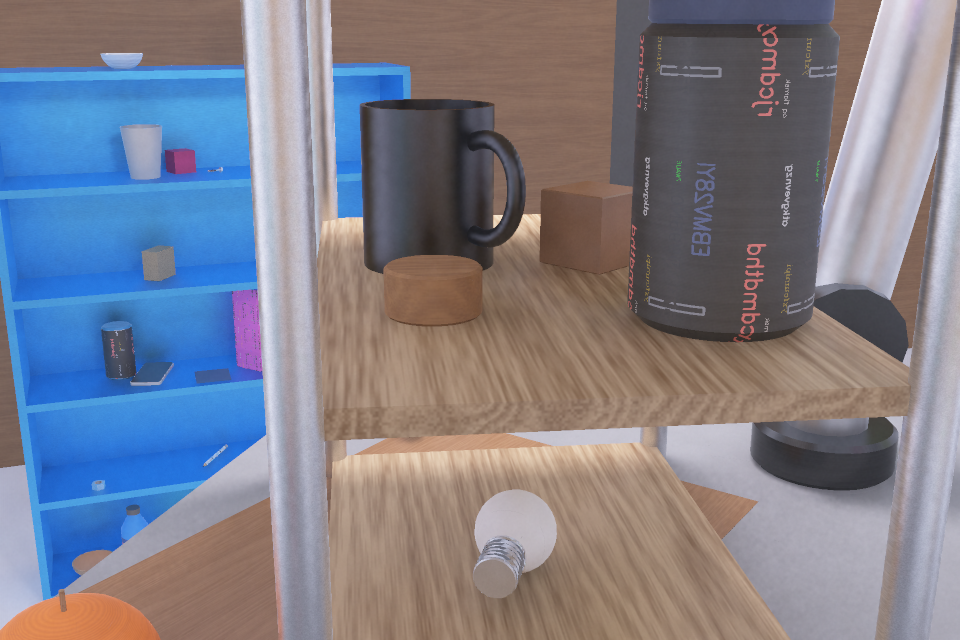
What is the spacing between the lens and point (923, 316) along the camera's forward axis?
1.293 feet

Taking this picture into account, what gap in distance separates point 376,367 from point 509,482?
336 millimetres

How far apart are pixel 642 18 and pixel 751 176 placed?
1.543 metres

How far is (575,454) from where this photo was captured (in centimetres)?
78.6

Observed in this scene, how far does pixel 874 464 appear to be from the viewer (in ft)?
2.467

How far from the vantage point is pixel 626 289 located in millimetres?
544

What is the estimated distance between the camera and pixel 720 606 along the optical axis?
0.585m

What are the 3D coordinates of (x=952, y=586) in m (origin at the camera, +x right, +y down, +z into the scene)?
(0.289, 0.163, 0.631)

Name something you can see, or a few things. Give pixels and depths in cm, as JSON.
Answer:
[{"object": "mug", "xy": [435, 180], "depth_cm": 55.1}, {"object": "cube", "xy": [586, 226], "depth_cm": 57.2}]

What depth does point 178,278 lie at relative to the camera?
2301mm

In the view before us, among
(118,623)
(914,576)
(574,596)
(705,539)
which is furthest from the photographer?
(705,539)

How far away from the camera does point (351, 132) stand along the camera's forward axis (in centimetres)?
246.1

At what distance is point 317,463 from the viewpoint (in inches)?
14.85

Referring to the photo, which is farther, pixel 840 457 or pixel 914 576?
pixel 840 457

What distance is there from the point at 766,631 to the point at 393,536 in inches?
9.29

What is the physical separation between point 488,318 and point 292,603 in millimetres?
166

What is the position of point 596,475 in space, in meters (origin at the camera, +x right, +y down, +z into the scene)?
(0.085, 0.113, 0.750)

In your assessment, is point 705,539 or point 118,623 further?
point 705,539
